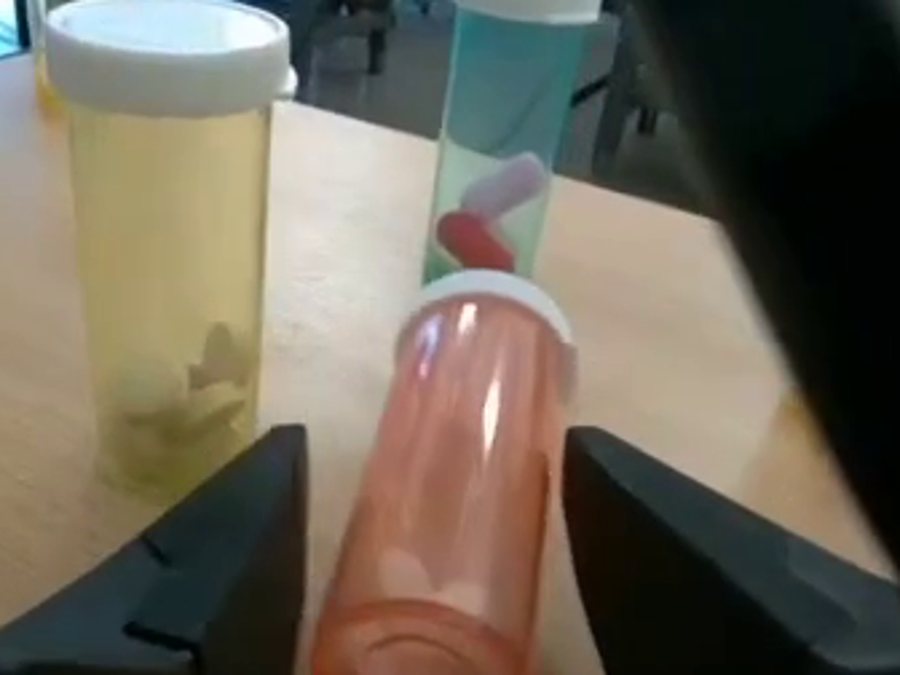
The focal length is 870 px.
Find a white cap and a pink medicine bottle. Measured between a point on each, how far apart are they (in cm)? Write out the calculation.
White cap: pixel (167, 54), depth: about 8.5 cm
Pink medicine bottle: pixel (421, 649), depth: about 8.0 cm
Difference across the image: about 6.2 cm
Depth difference = 8.5 - 8.0 = 0.5 cm
Straight-line distance = sqrt(difference across the image^2 + depth difference^2) = sqrt(6.2^2 + 0.5^2) = 6.2 cm
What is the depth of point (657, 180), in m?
2.801
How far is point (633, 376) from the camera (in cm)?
15.0
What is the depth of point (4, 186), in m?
0.187
